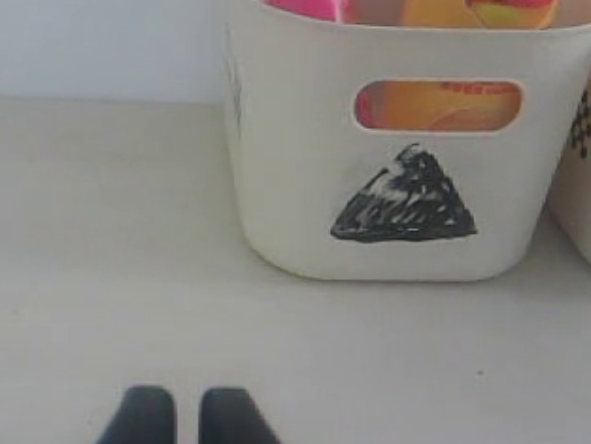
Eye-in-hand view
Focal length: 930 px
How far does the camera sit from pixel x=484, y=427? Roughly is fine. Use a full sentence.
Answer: From the viewpoint of this photo, pixel x=484, y=427 is 41 cm away.
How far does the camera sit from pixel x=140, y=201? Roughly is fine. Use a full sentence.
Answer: From the viewpoint of this photo, pixel x=140, y=201 is 56 cm away.
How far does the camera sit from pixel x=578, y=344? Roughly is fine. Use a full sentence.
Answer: From the viewpoint of this photo, pixel x=578, y=344 is 47 cm away.
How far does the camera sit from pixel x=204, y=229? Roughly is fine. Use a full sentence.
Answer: From the viewpoint of this photo, pixel x=204, y=229 is 53 cm away.
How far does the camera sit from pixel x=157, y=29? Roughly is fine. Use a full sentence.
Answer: From the viewpoint of this photo, pixel x=157, y=29 is 65 cm away.
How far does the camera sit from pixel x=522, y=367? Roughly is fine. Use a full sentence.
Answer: From the viewpoint of this photo, pixel x=522, y=367 is 45 cm away.
